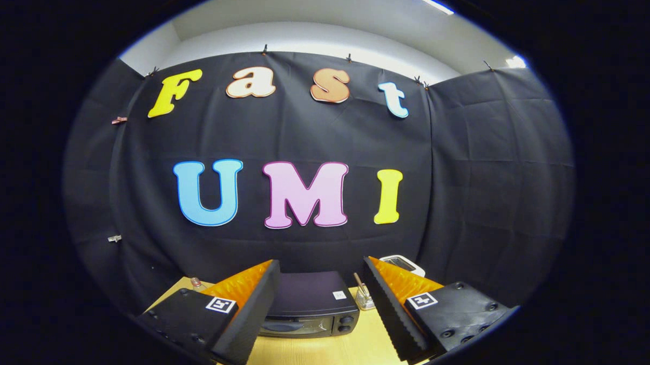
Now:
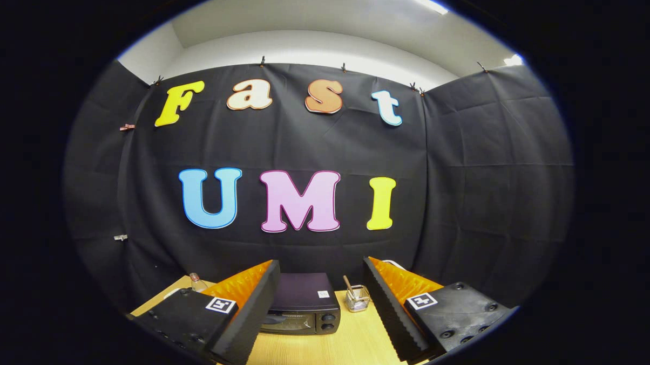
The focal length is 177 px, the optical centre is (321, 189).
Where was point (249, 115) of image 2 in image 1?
[251, 103]
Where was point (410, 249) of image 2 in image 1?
[414, 245]
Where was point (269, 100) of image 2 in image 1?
[272, 88]
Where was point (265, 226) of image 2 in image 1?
[268, 222]
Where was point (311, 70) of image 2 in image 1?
[316, 59]
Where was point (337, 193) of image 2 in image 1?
[345, 185]
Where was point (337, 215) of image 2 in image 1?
[344, 209]
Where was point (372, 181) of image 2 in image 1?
[379, 173]
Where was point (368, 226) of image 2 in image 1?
[376, 220]
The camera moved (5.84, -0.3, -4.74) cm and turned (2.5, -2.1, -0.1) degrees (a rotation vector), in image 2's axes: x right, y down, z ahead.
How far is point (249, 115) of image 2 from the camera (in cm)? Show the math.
In image 1: (251, 103)
Lens distortion: too large to triangulate
Depth ≈ 74.8 cm
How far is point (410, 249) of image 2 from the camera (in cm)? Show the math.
In image 1: (414, 245)
Lens distortion: too large to triangulate
Depth ≈ 92.9 cm
